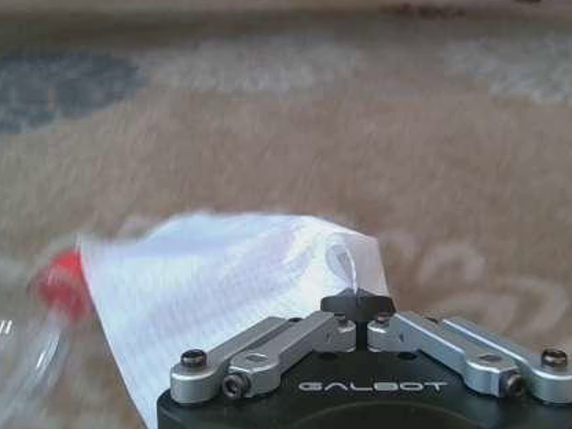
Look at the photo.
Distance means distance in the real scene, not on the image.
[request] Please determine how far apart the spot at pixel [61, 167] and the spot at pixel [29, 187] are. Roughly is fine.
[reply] 0.04 m
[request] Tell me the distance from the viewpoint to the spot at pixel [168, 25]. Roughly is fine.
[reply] 1.03 m
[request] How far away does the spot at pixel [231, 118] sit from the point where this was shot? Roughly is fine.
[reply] 0.56 m
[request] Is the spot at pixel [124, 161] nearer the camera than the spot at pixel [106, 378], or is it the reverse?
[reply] the spot at pixel [106, 378]
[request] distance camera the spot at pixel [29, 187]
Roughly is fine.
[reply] 0.44 m
